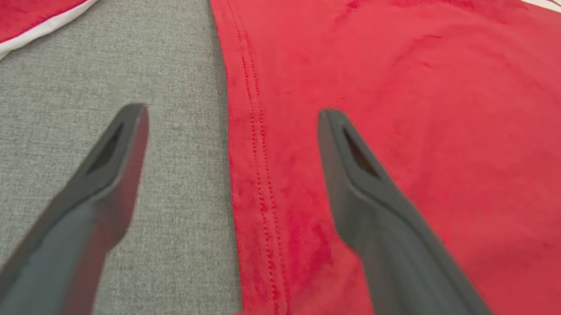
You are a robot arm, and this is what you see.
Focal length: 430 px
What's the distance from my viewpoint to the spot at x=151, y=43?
22.8 centimetres.

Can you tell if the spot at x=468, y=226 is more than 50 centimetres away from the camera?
No.

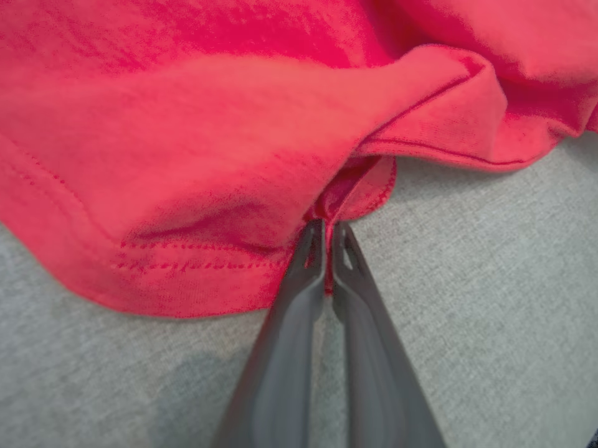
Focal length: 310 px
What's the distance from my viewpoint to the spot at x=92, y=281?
7.4 centimetres.

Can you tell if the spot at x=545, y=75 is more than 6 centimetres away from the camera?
Yes.

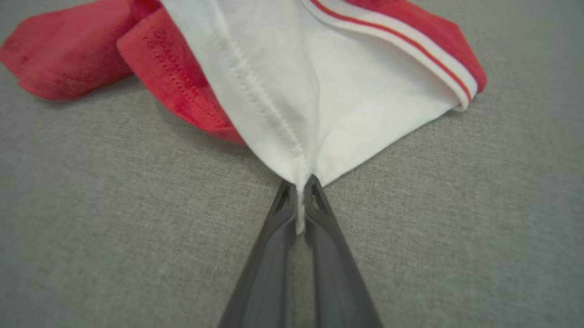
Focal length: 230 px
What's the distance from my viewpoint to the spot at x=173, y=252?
8.7 centimetres.

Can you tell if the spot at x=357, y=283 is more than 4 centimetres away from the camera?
Yes.

